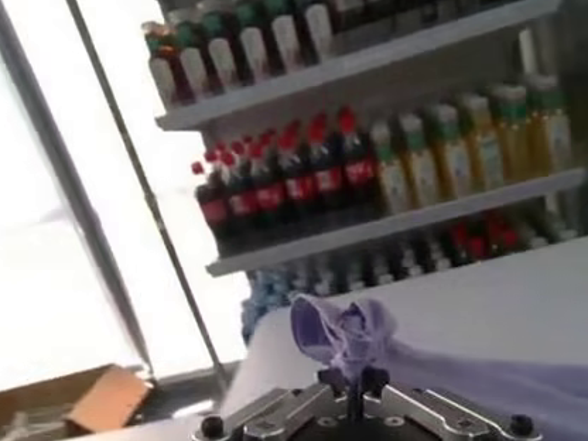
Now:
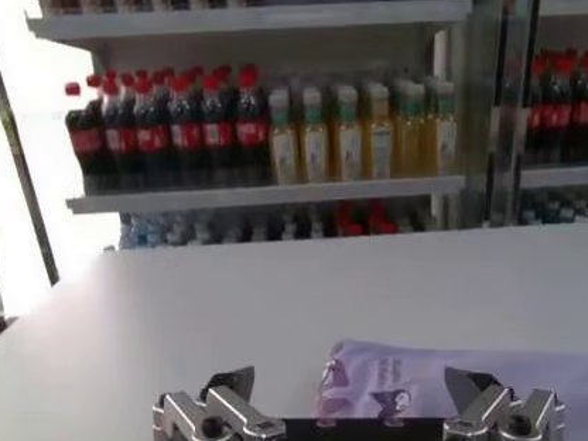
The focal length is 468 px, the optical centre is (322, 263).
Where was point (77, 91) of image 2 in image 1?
[201, 168]
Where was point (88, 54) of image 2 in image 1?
[199, 134]
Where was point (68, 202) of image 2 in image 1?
[207, 268]
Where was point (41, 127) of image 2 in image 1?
[164, 205]
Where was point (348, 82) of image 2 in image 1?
[442, 102]
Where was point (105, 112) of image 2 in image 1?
[227, 181]
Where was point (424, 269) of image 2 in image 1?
out of view
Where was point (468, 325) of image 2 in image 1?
out of view
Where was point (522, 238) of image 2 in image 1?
out of view
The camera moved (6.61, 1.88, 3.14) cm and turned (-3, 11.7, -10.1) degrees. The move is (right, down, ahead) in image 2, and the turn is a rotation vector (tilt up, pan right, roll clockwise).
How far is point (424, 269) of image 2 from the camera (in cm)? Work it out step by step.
Same point in image 1: out of view, so can't triangulate
Depth: about 46.6 cm
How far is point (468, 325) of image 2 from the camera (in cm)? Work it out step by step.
Same point in image 1: out of view, so can't triangulate
Depth: about 37.1 cm
